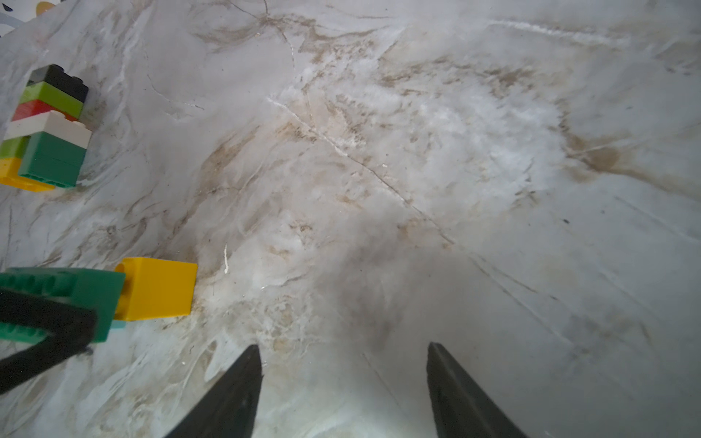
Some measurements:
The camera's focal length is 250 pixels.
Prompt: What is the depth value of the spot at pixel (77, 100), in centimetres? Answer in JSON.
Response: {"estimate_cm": 26.7}

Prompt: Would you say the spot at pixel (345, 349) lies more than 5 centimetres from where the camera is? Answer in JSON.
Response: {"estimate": true}

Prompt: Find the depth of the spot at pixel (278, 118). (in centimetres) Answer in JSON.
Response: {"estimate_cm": 18.4}

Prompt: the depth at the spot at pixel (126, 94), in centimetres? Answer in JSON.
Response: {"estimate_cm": 25.3}

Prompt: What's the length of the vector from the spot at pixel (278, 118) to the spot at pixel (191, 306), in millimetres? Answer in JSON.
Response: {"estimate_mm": 137}

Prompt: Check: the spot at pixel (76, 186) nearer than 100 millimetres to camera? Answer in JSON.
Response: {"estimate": false}

